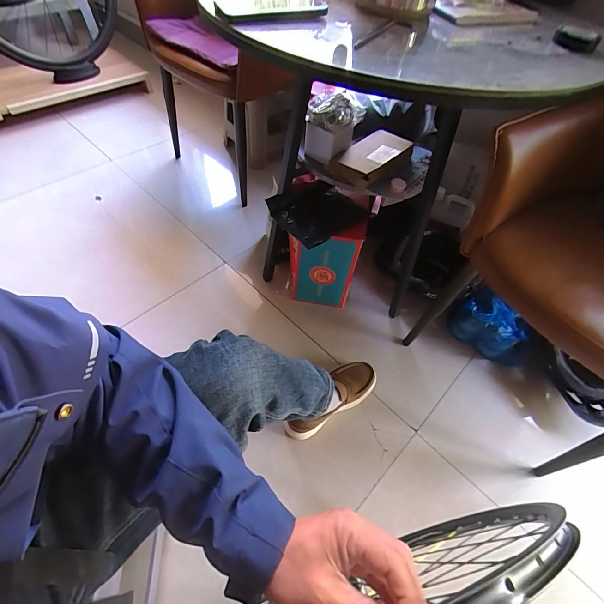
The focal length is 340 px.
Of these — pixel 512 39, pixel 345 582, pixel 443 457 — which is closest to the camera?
pixel 345 582

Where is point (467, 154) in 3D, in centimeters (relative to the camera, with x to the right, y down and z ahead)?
(45.8, -40.8, 93.4)

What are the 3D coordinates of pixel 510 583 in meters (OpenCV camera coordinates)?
(0.162, 0.219, 0.262)

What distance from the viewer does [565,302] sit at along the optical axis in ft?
1.908

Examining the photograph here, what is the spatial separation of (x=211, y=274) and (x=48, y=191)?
801 millimetres

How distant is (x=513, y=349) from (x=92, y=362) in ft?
3.423

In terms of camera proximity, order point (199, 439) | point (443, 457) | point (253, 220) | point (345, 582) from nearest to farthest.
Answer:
1. point (345, 582)
2. point (199, 439)
3. point (443, 457)
4. point (253, 220)

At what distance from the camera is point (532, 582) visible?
26.7 cm

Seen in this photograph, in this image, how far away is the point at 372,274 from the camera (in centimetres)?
109.2

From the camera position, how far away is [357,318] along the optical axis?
1.030 metres

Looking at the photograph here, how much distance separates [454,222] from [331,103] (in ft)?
1.988

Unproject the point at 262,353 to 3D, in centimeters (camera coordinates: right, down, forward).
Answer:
(-5.1, 6.6, 43.7)

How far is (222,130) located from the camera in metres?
1.426

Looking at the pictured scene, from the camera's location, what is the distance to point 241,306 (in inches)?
40.73

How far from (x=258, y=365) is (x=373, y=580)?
9.65 inches

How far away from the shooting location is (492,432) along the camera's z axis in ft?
2.840

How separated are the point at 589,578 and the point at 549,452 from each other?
0.783 ft

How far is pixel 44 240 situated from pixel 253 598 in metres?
1.371

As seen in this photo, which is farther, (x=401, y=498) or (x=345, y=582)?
(x=401, y=498)

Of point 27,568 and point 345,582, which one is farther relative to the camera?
point 27,568

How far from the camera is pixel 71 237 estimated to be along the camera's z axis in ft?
4.068

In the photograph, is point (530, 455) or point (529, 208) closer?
point (529, 208)

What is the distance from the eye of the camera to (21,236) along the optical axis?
47.74 inches
